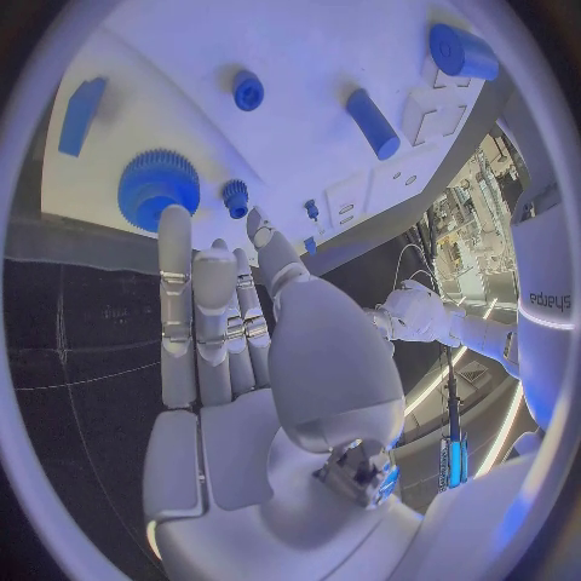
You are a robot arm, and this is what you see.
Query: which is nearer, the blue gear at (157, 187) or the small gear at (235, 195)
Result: The blue gear.
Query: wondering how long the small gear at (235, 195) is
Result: 1.0 inches.
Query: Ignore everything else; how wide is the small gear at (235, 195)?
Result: 0.7 inches.
